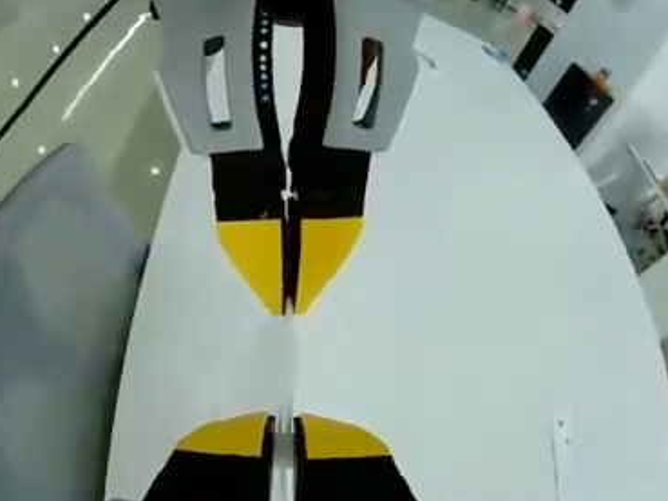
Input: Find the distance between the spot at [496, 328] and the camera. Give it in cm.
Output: around 52.7 cm
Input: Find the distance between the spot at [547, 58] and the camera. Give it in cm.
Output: around 249.9 cm
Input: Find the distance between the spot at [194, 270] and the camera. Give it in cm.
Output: around 40.5 cm
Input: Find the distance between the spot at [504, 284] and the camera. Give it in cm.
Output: around 58.8 cm
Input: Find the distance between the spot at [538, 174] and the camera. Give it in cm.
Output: around 88.6 cm
